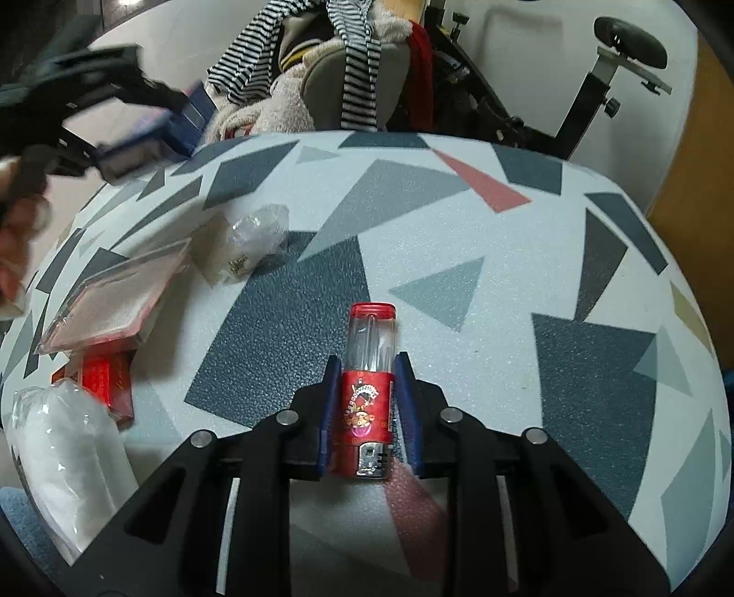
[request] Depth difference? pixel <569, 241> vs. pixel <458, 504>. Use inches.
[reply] 5.5
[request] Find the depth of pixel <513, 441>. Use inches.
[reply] 2.7
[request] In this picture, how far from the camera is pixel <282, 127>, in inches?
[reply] 17.6
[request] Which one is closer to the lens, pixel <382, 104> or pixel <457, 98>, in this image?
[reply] pixel <382, 104>
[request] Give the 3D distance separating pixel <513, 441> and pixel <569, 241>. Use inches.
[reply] 7.5
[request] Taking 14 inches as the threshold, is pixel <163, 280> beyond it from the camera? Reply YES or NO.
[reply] NO
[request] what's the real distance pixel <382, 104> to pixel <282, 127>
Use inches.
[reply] 9.5
